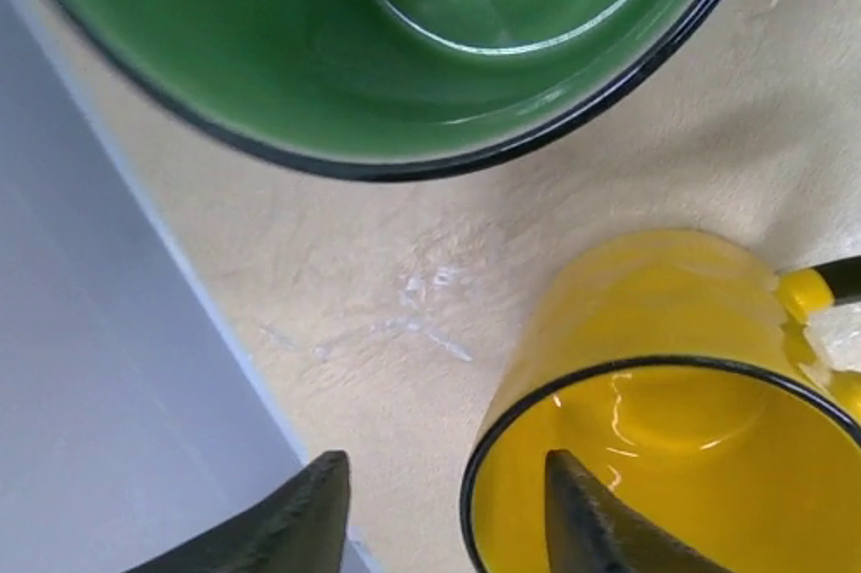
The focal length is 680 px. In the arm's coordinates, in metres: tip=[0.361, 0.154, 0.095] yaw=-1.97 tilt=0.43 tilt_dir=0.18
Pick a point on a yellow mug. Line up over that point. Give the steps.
Yellow mug: pixel (667, 363)
Spot straight below the gripper: (518, 318)
Gap right in the picture ≈ 0.042 m
Gap up in the picture ≈ 0.033 m, ignoring height (the point only appears below the landing spot because of the viewpoint)
Picture right, in the arm's axes = (cos(yaw), sin(yaw)) = (cos(-1.97), sin(-1.97)) = (-0.389, -0.921)
Picture up, in the arm's axes = (-sin(yaw), cos(yaw)) = (0.921, -0.389)
Move = gap right * picture right + gap up * picture up = 0.042 * (-0.389, -0.921) + 0.033 * (0.921, -0.389) = (0.014, -0.052) m
Goal = tip + move = (0.361, 0.154) + (0.014, -0.052) = (0.375, 0.102) m
Distance to move = sqrt(0.014^2 + (-0.052)^2) = 0.054 m
Lined up to begin with (within 0.02 m)? 0.054 >= 0.02, so no
